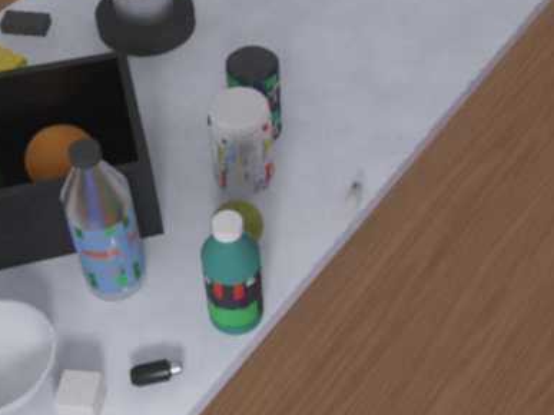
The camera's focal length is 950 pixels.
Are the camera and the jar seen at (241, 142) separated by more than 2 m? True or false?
False.
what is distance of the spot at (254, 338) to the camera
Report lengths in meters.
Approximately 1.06 m.
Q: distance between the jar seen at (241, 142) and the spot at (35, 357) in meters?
Approximately 0.32 m.
